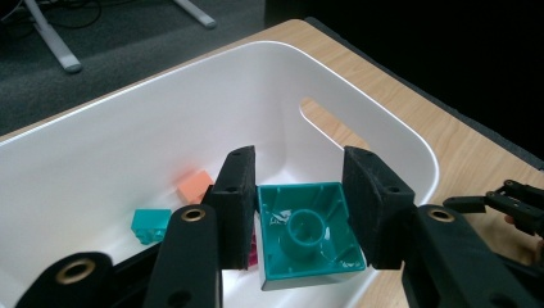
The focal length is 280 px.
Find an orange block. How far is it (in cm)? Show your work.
Location: (195, 186)
Edge pixels: (181, 199), (207, 173)
Size in the image = √((207 - 181)² + (199 - 173)²) = 37 px
Physical size ≈ 3.4 cm
Depth = focal length · physical size / size in the image = 280 · 3.4 / 37 = 25.7 cm
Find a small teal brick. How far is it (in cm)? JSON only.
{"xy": [153, 225], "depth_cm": 24.5}
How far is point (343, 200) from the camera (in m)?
0.10
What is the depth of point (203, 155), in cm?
28.5
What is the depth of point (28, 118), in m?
1.12
